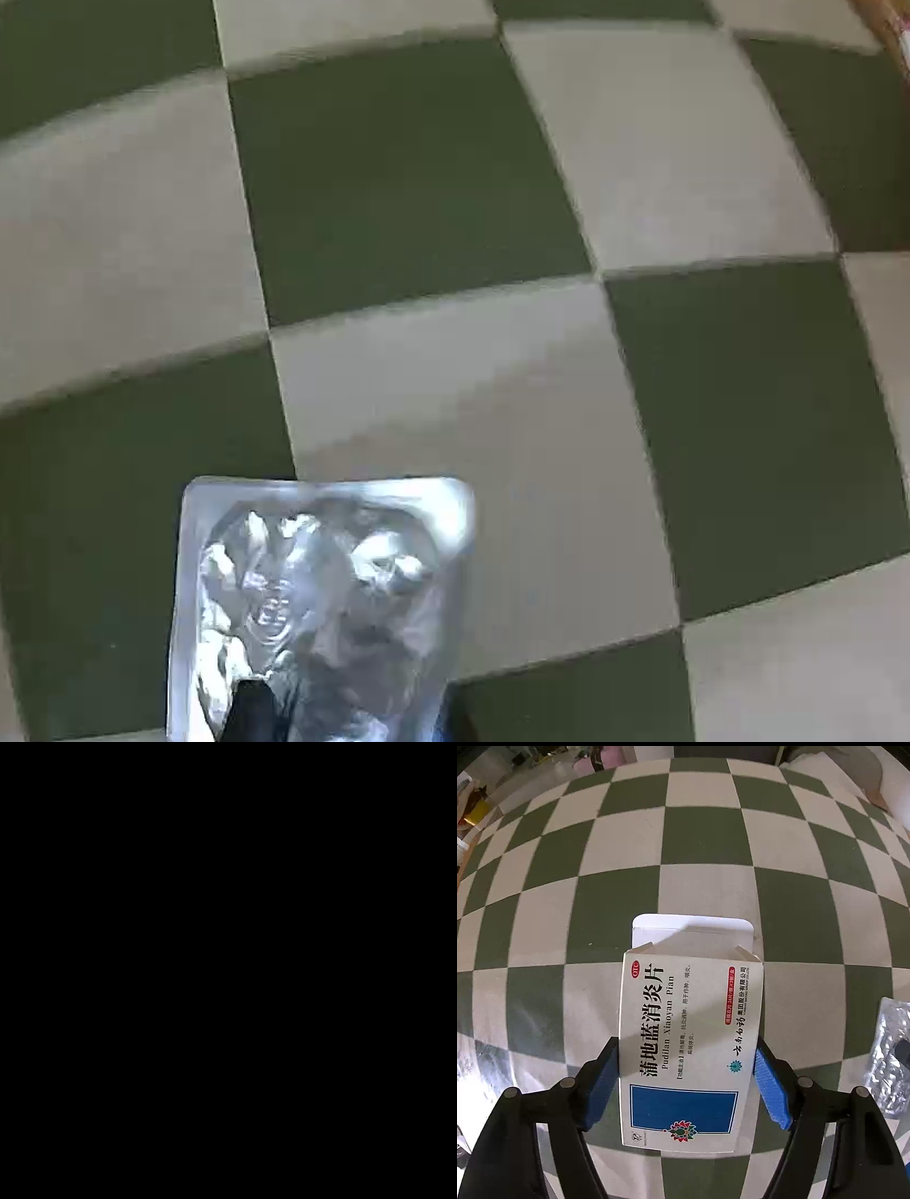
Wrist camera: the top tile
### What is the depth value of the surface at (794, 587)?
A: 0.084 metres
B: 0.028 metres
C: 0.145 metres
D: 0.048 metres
C: 0.145 metres

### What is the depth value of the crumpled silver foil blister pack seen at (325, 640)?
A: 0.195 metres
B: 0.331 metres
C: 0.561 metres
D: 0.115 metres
D: 0.115 metres

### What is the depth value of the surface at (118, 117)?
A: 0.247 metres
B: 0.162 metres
B: 0.162 metres

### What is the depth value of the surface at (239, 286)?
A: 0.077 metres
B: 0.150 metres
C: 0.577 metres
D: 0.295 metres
B: 0.150 metres

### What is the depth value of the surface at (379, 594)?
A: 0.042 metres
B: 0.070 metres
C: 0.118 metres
C: 0.118 metres

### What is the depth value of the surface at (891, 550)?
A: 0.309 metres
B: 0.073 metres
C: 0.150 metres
C: 0.150 metres

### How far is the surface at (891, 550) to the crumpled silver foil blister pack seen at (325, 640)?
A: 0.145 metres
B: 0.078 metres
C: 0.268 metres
A: 0.145 metres

